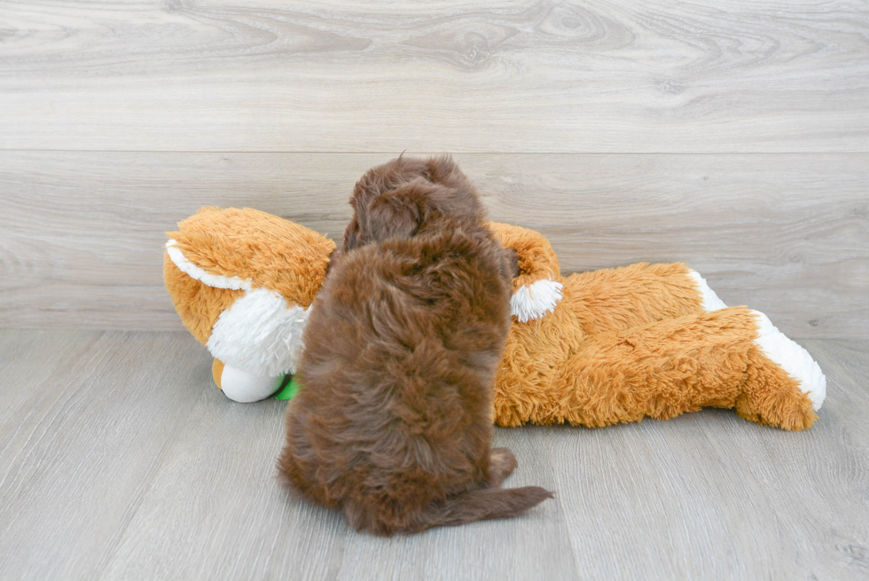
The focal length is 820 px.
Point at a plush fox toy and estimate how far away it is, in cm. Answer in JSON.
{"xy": [544, 345], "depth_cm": 61.9}
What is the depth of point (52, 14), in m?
0.672
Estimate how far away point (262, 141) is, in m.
0.691
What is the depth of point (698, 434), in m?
0.614
